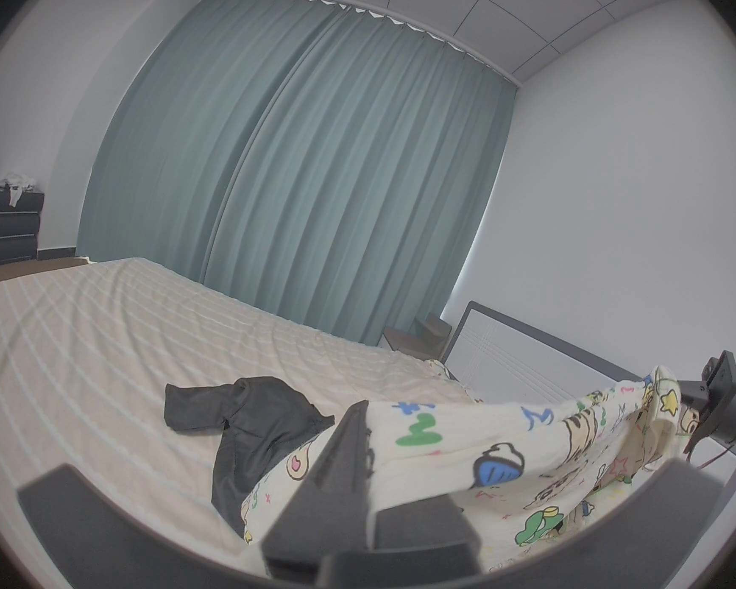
Operator: I need to know which of the spot at (255,119) and the spot at (168,322) is farther from the camera.
Robot: Probably the spot at (255,119).
Operator: What distance separates the spot at (283,276) from the spot at (512,195)?
Robot: Approximately 157.7 cm.
Operator: Is the distance from the camera to the spot at (391,319) smaller than the distance from the camera to the spot at (283,276)? Write 1 for yes and 0 for no.
Robot: 0
Operator: Kindly provide the distance between the spot at (255,119) and the spot at (414,104).
Robot: I'd say 110.1 cm.
Operator: Distance of the spot at (207,127) relative to the spot at (391,319)?
Robot: Looks like 194.4 cm.
